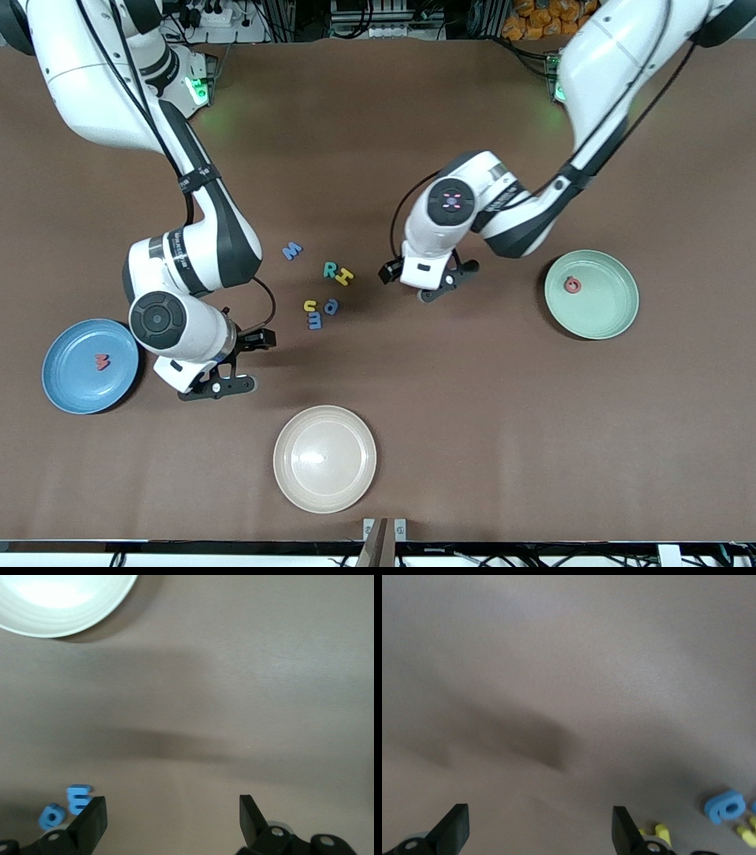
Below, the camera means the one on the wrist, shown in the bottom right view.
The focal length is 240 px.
How far must I push the gripper forward so the fingertips line up with the blue letter located at 725,806, in cm?
5.8
distance left right from fingers to the blue letter located at 725,806, in cm?
right: 16.6
